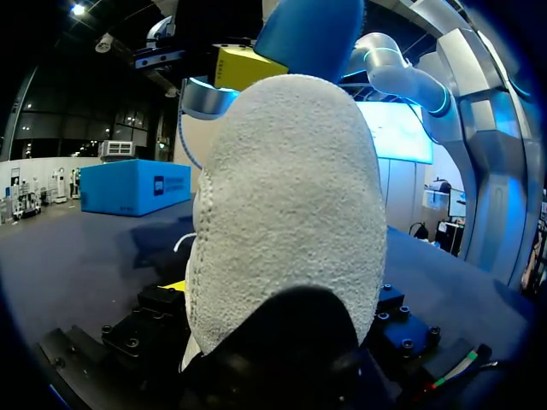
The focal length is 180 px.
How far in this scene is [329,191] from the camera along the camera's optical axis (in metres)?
0.055

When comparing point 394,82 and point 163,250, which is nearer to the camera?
point 163,250

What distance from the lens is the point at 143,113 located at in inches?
166.23

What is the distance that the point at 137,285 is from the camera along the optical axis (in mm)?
123

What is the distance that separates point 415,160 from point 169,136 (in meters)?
6.446

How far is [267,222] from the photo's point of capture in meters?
0.054

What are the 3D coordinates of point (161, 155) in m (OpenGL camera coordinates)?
(-3.626, 1.781, -4.964)

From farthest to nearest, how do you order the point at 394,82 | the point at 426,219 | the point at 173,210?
the point at 426,219 → the point at 173,210 → the point at 394,82

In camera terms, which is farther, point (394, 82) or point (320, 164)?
point (394, 82)

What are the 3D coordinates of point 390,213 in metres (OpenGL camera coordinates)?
(1.695, -0.070, -2.203)

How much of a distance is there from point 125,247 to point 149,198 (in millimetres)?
254

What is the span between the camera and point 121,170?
1.079 feet

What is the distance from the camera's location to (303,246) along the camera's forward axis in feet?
0.172

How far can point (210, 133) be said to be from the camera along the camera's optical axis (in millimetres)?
2334

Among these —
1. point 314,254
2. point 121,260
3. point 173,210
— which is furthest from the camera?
point 173,210

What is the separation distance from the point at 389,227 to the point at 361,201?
1.407ft

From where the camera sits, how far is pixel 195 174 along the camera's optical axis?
2.457 metres

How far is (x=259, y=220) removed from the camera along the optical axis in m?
0.054

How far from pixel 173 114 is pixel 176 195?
6.344 metres

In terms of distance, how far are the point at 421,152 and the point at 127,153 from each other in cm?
408.8

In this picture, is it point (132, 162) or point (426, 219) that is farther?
point (426, 219)

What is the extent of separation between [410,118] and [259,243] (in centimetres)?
214.4

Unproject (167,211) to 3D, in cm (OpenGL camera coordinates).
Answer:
(-29.1, -0.6, -44.6)
